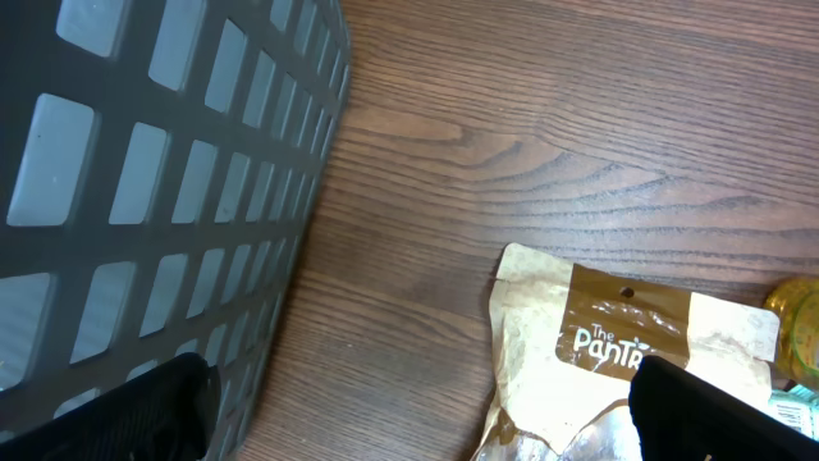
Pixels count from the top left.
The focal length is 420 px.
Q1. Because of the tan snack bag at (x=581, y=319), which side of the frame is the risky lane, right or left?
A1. right

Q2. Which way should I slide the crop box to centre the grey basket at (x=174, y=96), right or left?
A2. left

